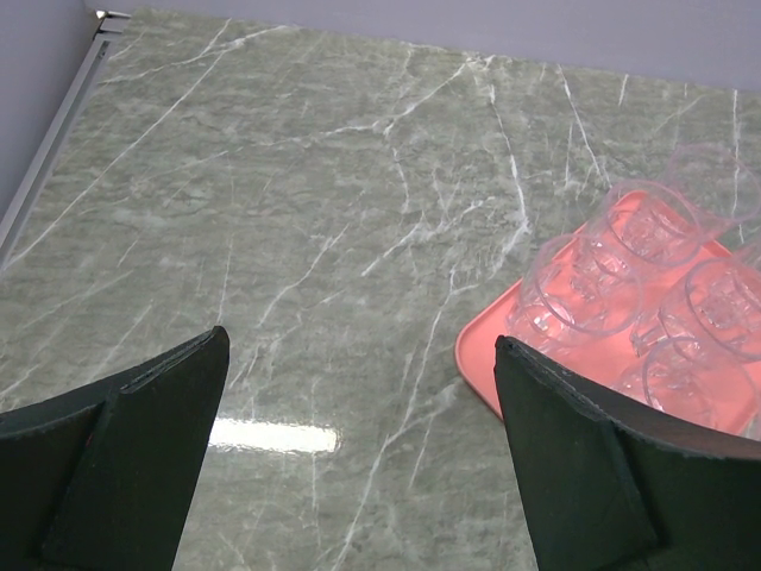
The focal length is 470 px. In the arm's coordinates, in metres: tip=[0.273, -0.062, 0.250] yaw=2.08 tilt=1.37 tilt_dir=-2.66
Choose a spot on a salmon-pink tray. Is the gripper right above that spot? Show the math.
Salmon-pink tray: at (601, 359)
Going straight down, the gripper lands at: (333, 455)
Offset right in the image ≈ 0.234 m
Offset up in the image ≈ 0.086 m
Image right, in the arm's axes = (cos(yaw), sin(yaw)) = (cos(2.08), sin(2.08)) = (-0.487, 0.873)
Image up, in the arm's axes = (-sin(yaw), cos(yaw)) = (-0.873, -0.487)
Move = offset right * image right + offset up * image up = 0.234 * (-0.487, 0.873) + 0.086 * (-0.873, -0.487) = (-0.189, 0.162) m
Goal = tip + move = (0.273, -0.062) + (-0.189, 0.162) = (0.084, 0.100) m
Length of the move = sqrt((-0.189)^2 + 0.162^2) = 0.249 m
Lined up (within 0.02 m)? 0.249 >= 0.02, so no
